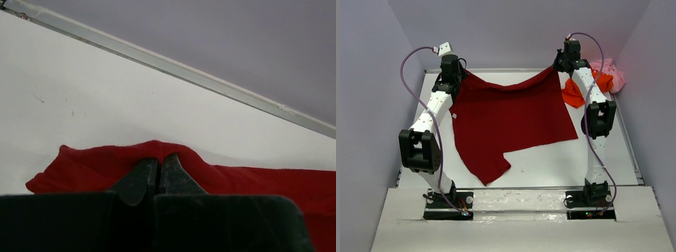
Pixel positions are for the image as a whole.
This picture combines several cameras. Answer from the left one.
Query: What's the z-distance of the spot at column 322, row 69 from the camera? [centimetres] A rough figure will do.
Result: 40 cm
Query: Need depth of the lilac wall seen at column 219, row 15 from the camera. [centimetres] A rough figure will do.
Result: 36 cm
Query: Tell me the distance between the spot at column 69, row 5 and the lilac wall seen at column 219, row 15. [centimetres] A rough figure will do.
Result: 26 cm
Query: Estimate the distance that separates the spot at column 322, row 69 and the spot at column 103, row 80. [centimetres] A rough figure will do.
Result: 39 cm
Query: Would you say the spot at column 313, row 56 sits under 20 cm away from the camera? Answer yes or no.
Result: no
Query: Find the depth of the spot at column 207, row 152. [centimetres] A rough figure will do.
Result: 44 cm
